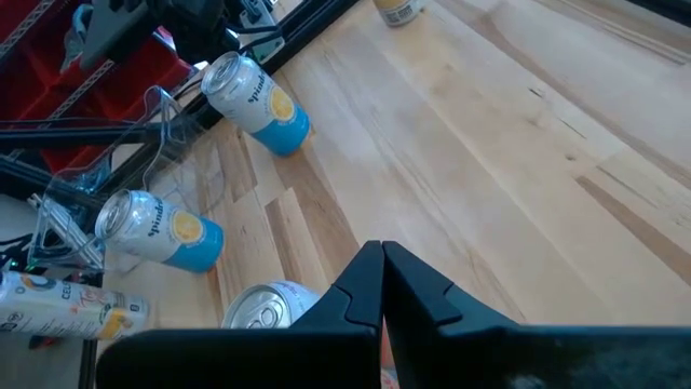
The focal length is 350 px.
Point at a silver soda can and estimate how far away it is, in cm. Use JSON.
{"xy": [49, 307], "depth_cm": 36.1}
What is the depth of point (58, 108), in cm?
198.2
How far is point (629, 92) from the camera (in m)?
0.27
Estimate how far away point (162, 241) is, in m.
0.36
